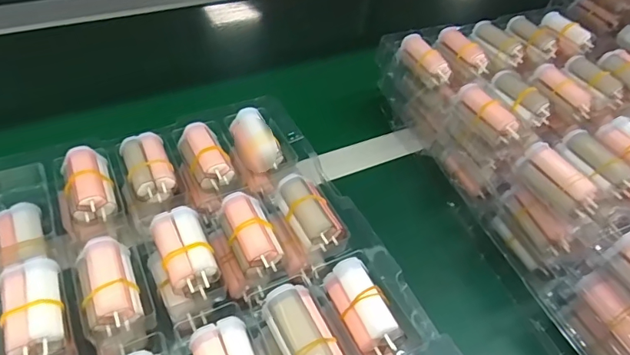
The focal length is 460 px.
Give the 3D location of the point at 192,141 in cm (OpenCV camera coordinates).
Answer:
(-11.4, -3.4, 42.9)

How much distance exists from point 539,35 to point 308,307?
43.1cm

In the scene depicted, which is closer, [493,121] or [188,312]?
[188,312]

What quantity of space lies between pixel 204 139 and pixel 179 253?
129 mm

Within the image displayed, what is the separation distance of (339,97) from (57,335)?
1420 millimetres

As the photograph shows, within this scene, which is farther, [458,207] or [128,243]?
[458,207]

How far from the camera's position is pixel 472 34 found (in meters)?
0.555

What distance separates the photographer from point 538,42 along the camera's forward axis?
542 mm

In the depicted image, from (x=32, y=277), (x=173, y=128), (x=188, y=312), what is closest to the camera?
(x=32, y=277)

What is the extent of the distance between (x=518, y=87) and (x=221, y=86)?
1221 millimetres

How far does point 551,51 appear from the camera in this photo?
538mm

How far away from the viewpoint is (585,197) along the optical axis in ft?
1.205

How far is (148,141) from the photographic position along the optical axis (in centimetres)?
42.0

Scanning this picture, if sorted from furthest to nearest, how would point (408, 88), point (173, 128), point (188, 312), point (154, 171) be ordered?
point (408, 88)
point (173, 128)
point (154, 171)
point (188, 312)

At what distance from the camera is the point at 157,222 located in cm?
35.7

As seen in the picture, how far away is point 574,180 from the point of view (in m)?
0.373

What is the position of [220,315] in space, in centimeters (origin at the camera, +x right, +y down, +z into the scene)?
(-7.5, 10.9, 36.4)

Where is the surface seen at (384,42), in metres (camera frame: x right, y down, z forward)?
(0.078, -0.152, 0.518)

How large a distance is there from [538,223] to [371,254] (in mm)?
153

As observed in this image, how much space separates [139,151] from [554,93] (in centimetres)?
41.4

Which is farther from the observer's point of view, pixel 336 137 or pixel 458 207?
pixel 336 137

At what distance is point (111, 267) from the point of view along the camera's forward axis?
12.90 inches

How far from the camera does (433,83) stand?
0.486 m
